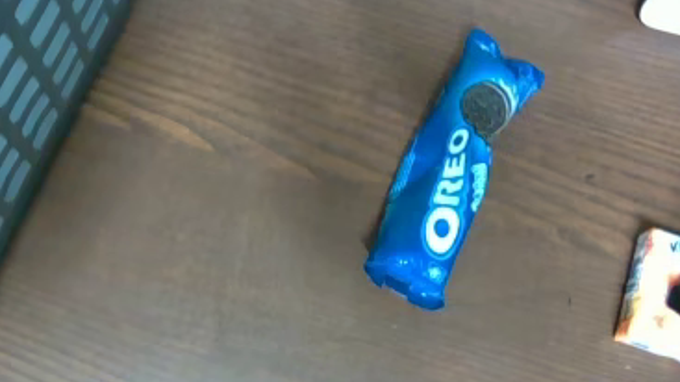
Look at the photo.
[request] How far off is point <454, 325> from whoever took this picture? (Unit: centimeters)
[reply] 39.9 cm.
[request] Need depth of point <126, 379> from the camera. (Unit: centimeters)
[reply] 36.8 cm.
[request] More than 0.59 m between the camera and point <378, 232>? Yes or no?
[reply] No.
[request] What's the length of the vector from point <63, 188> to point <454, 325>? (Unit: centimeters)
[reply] 28.0 cm.
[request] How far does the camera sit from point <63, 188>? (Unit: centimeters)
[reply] 40.0 cm.
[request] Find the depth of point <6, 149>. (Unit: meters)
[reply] 0.317 m.
